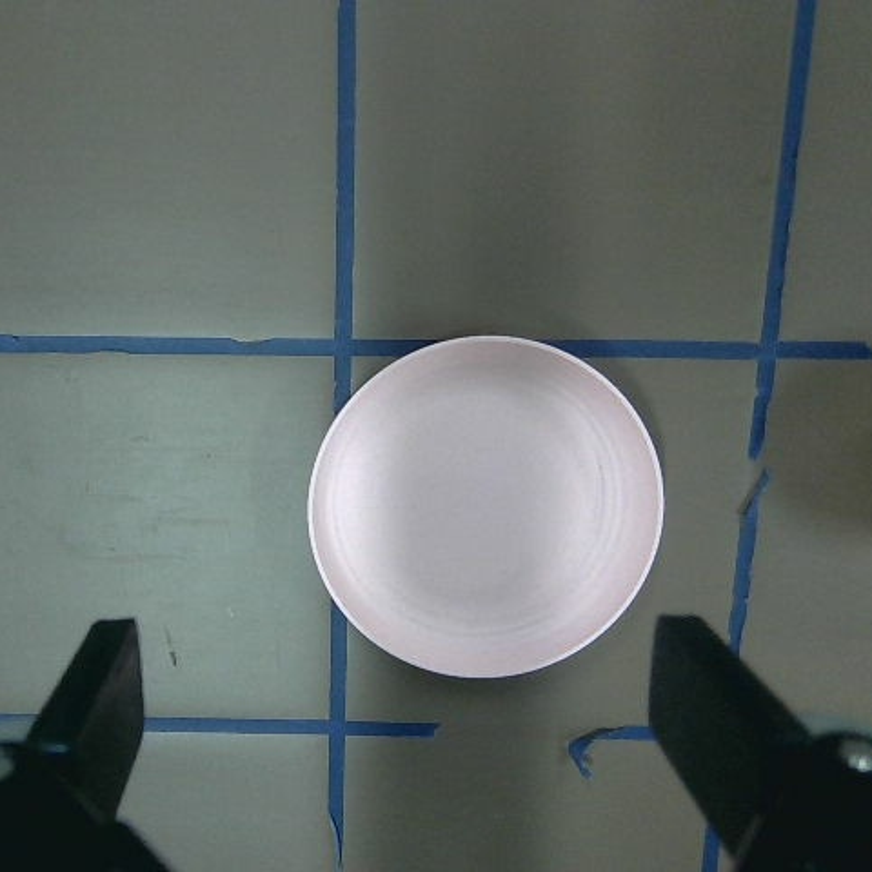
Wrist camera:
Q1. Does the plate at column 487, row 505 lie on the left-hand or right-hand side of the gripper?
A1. Right

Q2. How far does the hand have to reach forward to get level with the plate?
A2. 33.2 centimetres

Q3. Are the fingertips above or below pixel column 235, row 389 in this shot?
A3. Below

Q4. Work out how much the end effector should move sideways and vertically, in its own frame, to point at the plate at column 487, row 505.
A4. Right 7.2 centimetres, down 7.3 centimetres

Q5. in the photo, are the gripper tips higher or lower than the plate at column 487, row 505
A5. Lower

